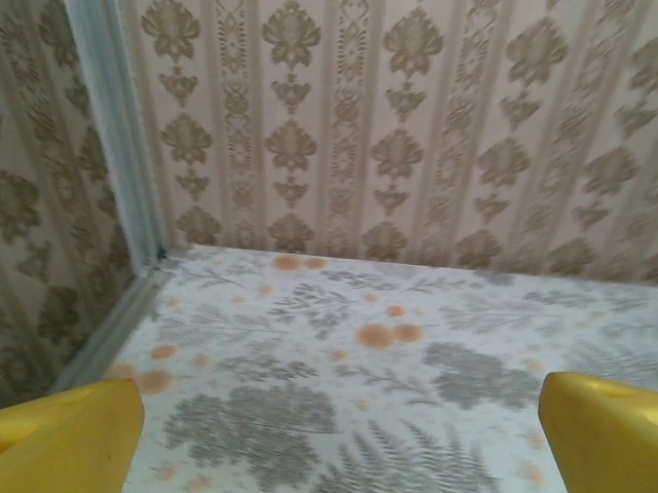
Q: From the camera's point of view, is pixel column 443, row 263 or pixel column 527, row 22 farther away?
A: Pixel column 443, row 263
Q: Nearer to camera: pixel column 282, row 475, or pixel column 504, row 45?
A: Pixel column 282, row 475
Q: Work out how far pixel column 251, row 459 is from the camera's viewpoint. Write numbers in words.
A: Three hundred forty-one millimetres
